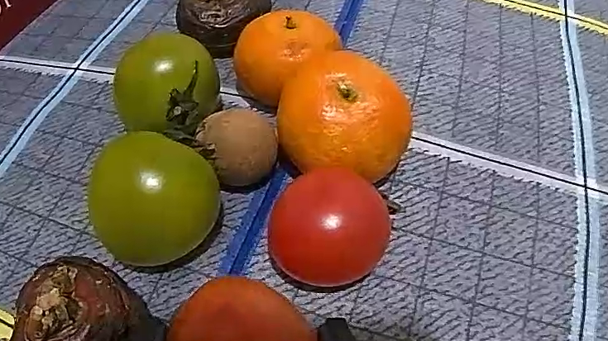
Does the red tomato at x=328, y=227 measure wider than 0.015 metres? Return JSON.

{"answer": true}

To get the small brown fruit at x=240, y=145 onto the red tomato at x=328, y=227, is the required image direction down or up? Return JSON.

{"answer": "down"}

